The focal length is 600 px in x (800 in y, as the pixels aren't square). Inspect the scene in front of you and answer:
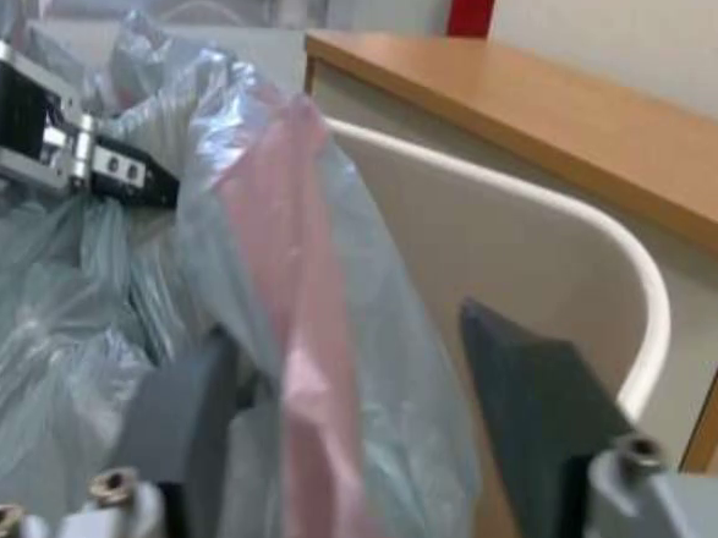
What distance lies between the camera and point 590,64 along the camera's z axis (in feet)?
2.422

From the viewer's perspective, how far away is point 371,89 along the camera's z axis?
20.07 inches

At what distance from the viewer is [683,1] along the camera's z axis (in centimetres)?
66.4

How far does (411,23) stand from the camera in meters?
1.187

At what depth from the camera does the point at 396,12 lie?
119.4 centimetres

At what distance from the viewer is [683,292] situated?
1.252 feet

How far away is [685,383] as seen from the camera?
0.393 metres
